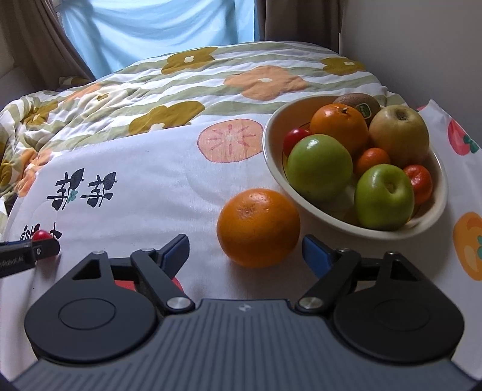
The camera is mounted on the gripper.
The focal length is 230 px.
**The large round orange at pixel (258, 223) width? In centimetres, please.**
It measures about 5.6 cm.

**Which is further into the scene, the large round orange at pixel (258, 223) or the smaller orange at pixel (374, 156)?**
The farther one is the smaller orange.

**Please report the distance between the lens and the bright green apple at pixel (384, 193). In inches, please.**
5.3 in from the camera.

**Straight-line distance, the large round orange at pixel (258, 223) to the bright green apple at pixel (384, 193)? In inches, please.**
3.6 in

